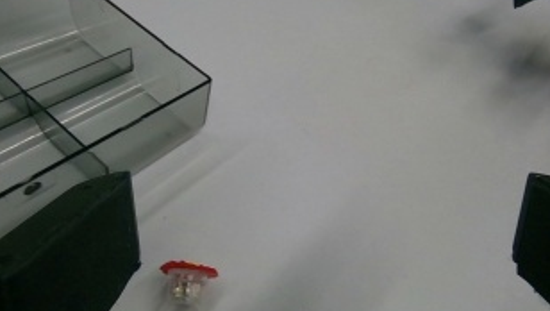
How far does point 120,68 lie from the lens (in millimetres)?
227

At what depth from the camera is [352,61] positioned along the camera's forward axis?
310mm

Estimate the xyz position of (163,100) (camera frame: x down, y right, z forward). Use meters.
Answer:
(-0.032, -0.065, 0.232)

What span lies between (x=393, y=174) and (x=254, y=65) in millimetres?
124

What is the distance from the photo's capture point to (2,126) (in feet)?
0.632

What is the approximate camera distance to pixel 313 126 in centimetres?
25.5

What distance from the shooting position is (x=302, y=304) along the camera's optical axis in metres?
0.180

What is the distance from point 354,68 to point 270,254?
175 millimetres

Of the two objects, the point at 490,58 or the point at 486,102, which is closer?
the point at 486,102

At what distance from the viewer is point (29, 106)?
0.193m

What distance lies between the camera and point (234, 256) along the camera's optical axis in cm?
18.8

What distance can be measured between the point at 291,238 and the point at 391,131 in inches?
4.58

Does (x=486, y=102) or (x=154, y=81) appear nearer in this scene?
(x=154, y=81)

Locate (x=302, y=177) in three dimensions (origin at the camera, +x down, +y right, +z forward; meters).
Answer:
(0.013, 0.016, 0.227)

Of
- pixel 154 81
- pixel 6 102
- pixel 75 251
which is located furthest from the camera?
pixel 154 81

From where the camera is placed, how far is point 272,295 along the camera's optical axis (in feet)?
0.589

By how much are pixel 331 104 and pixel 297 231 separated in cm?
10.6
